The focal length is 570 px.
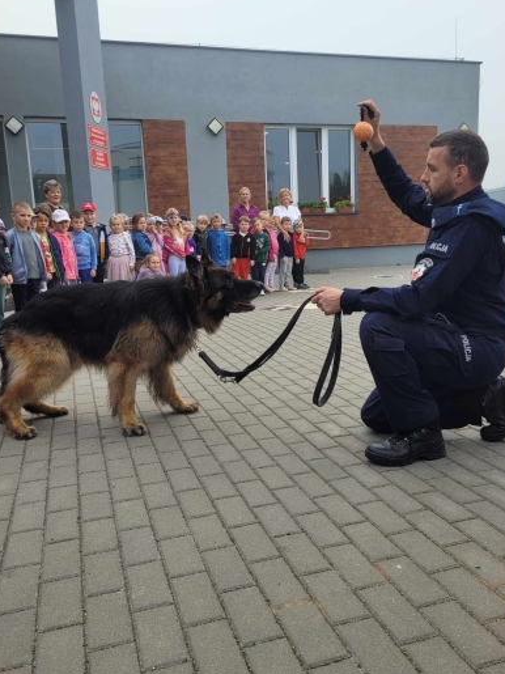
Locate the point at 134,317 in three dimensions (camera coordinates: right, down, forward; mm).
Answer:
(-915, -152, 4458)

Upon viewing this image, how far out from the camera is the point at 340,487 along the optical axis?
3.31 metres

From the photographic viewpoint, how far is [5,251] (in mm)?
7882

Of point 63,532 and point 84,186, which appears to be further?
point 84,186

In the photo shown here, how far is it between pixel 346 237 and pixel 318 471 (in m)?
15.4

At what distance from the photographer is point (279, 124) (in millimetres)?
17445

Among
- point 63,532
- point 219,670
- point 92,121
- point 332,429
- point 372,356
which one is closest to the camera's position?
point 219,670

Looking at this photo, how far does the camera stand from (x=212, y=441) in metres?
4.22

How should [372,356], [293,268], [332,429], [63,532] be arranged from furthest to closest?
[293,268] → [332,429] → [372,356] → [63,532]

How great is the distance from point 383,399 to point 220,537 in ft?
4.69

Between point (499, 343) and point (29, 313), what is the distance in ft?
11.2

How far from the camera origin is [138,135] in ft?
53.1

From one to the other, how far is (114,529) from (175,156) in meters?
14.7

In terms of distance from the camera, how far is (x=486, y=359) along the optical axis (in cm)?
351

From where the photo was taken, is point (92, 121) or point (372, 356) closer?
point (372, 356)

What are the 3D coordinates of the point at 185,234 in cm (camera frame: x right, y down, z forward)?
(-141, -215, 1208)

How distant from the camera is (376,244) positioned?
18.6 m

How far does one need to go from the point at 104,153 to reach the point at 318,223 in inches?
306

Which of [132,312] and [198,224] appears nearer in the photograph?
[132,312]

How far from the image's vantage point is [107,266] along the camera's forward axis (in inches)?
414

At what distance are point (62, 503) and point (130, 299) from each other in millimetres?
1749

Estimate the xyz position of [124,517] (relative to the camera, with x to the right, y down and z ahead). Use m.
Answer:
(-0.68, 0.97, 3.09)

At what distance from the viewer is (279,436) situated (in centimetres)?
425
